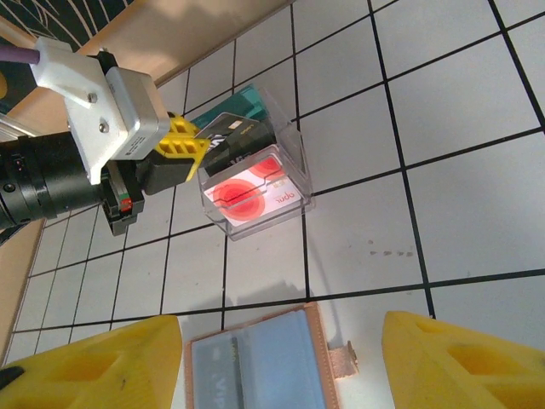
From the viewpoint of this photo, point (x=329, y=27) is 402 millimetres away.
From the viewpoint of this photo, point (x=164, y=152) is 258 millimetres away.
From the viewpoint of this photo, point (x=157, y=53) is 579 millimetres away.
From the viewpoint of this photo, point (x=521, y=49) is 266 millimetres away.
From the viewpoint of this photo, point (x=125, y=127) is 186 millimetres away.
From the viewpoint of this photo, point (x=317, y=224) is 319 millimetres away.
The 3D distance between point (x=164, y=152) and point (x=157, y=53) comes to 410 millimetres.
